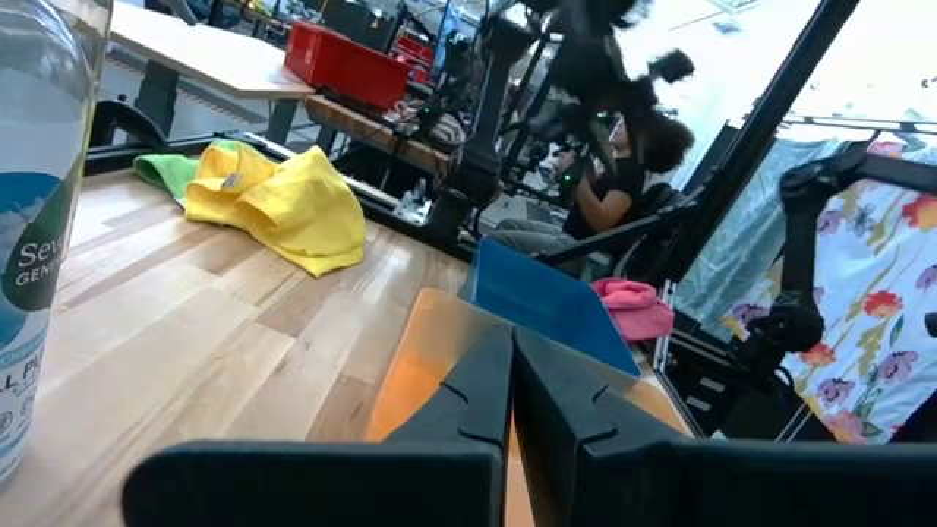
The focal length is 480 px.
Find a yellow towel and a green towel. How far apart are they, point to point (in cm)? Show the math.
Yellow towel: at (287, 202), depth ≈ 53.3 cm
Green towel: at (164, 169), depth ≈ 52.7 cm
Offset across the image ≈ 14.2 cm
Depth offset = 53.3 − 52.7 = 0.6 cm
Distance = √(offset across the image² + depth offset²) = √(14.2² + 0.6²) = 14.2 cm
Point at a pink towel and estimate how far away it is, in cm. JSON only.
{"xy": [641, 315], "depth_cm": 68.9}
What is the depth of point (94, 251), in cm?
37.9
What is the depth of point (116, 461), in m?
0.24
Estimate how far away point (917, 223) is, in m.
2.03
